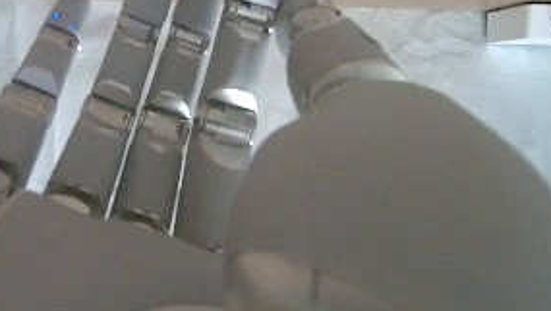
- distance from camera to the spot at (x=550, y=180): 76.3 cm
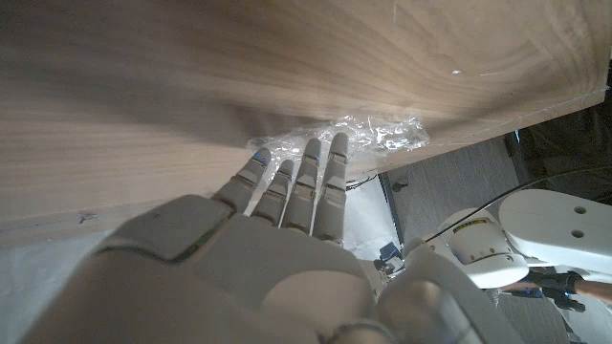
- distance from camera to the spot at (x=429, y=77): 13.9 cm
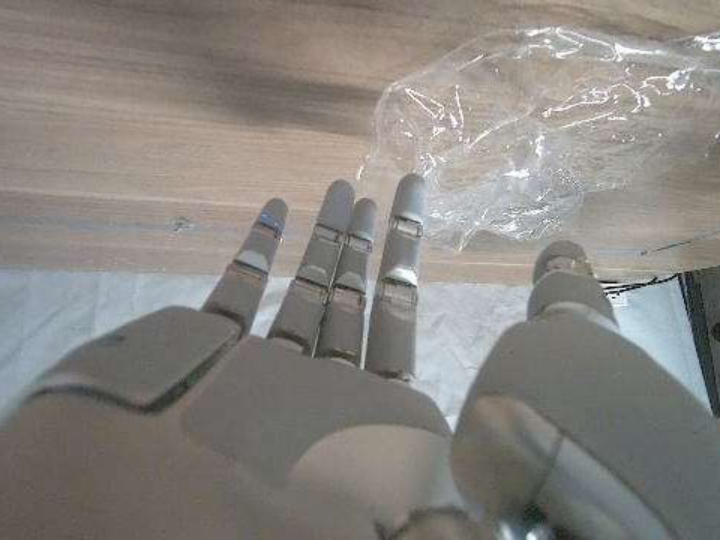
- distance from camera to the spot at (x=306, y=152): 23.2 cm
